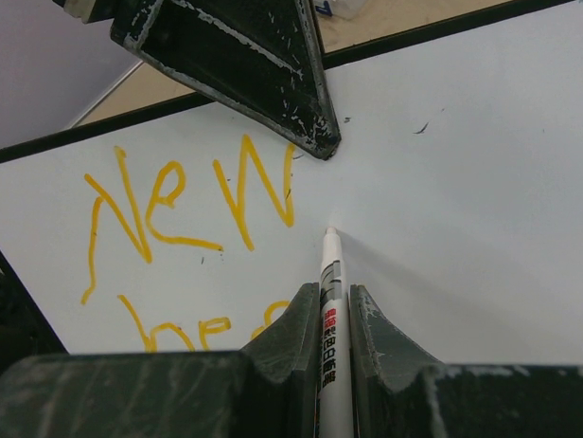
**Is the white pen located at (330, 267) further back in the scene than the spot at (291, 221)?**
no

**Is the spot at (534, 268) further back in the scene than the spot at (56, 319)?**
no

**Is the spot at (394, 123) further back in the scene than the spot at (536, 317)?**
no

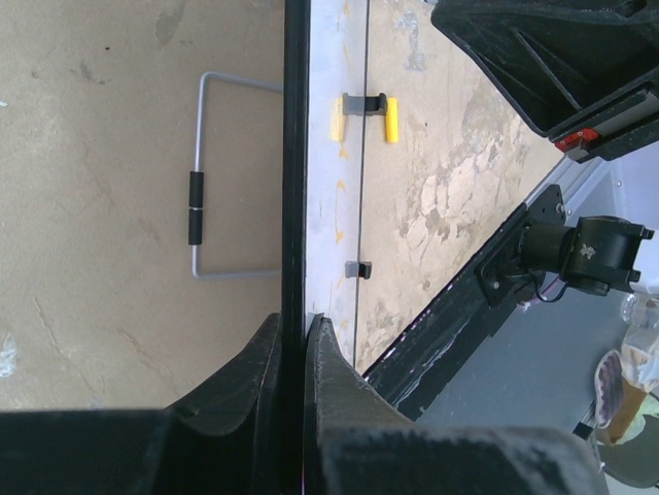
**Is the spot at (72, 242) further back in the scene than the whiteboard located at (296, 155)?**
yes

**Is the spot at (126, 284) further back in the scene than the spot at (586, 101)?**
yes

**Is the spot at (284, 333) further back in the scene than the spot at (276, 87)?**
no

